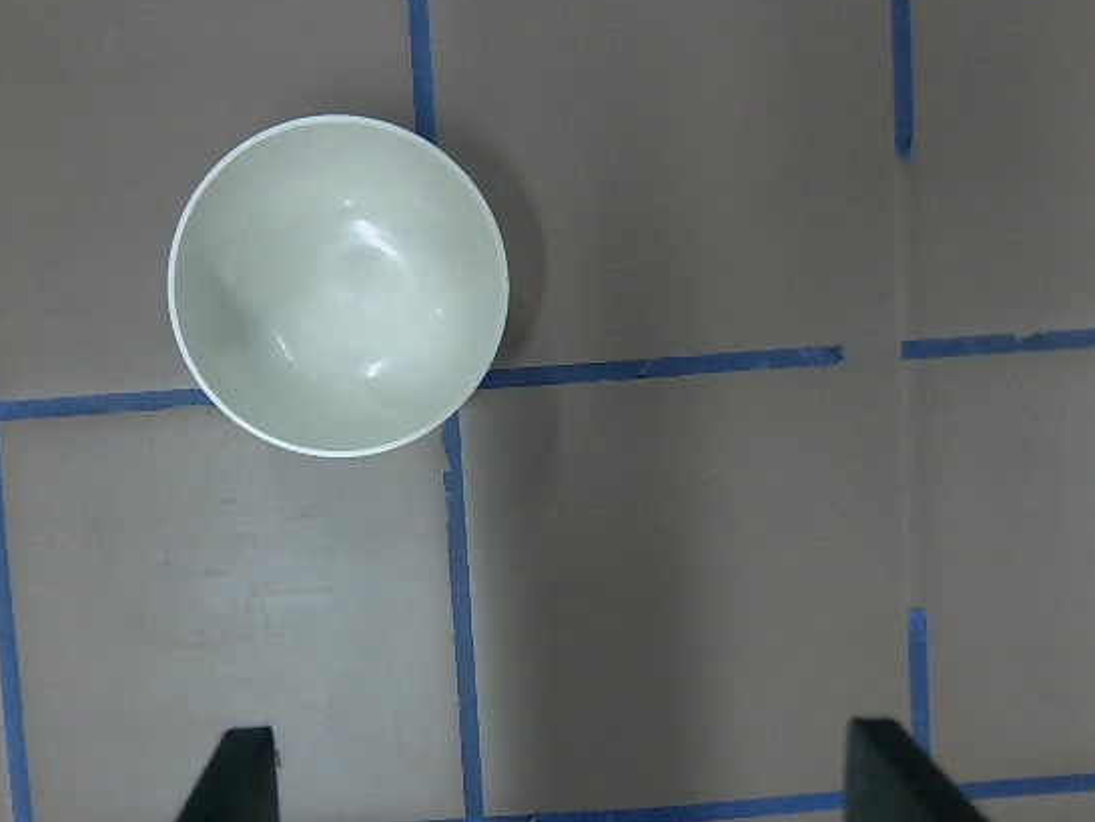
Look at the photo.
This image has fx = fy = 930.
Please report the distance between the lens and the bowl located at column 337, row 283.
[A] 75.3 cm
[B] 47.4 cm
[B] 47.4 cm
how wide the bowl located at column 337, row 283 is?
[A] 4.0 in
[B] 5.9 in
[B] 5.9 in
